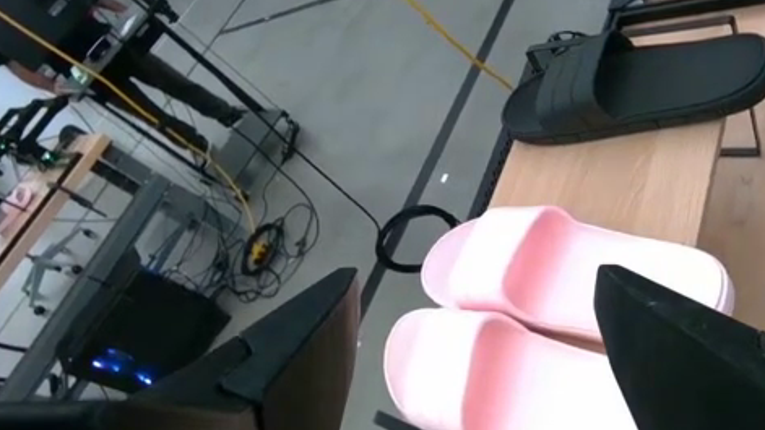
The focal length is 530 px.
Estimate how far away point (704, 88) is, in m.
0.440
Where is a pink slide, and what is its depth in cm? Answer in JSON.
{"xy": [515, 260], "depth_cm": 40.4}
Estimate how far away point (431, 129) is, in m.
2.328
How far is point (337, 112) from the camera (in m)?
2.875
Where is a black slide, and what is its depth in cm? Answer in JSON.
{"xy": [613, 88], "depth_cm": 49.7}
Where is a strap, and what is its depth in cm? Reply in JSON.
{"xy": [570, 112], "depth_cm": 48.3}
